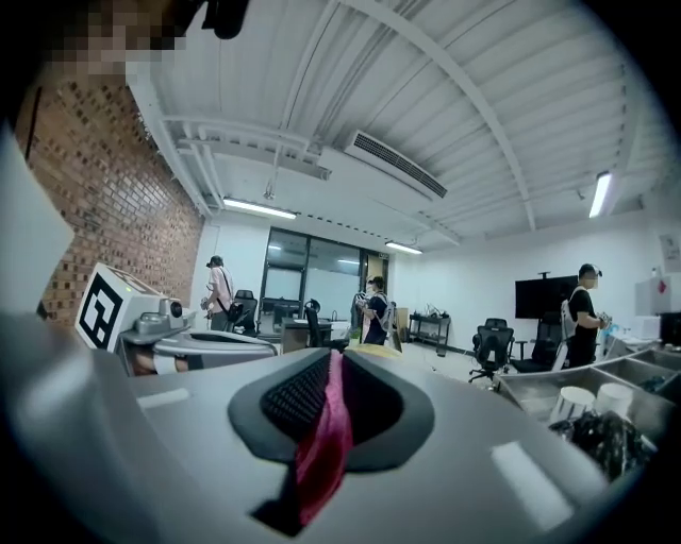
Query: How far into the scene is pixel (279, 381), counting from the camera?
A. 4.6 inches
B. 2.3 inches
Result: B.
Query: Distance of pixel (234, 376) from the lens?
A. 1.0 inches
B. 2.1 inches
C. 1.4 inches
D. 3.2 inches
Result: B.
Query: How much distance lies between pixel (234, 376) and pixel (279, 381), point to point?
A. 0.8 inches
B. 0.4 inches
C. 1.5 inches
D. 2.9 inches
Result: A.
